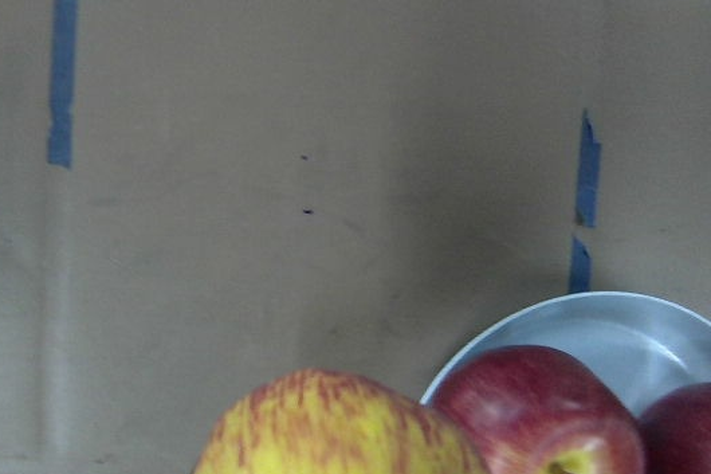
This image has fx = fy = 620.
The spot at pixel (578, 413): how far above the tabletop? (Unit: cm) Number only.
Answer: 6.9
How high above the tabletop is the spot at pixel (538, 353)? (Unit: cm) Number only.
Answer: 4.9
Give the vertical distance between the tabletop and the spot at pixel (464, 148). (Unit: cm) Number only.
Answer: 0.0
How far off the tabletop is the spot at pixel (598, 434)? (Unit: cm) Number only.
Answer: 7.0
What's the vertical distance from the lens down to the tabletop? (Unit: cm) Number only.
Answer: 27.4
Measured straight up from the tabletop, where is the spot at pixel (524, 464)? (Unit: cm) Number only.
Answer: 7.1
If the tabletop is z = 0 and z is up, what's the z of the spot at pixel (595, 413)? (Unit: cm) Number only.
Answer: 6.9
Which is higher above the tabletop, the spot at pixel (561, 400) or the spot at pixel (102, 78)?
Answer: spot at pixel (561, 400)
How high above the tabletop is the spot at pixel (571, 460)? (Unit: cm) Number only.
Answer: 7.0
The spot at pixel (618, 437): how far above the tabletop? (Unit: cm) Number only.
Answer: 6.9
